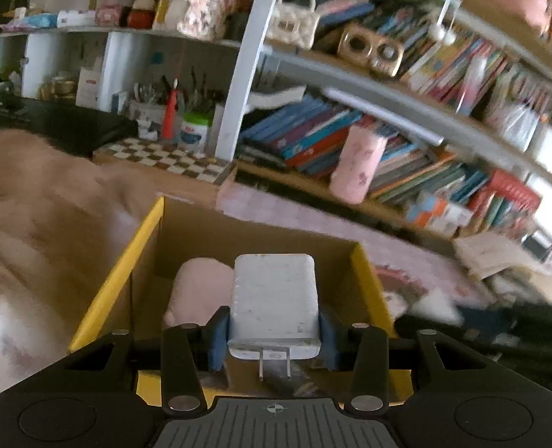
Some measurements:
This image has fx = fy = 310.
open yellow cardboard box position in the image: (121,270)
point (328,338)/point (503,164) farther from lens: point (503,164)
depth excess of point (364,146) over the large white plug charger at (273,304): 50.5 centimeters
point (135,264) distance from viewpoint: 26.4 centimeters
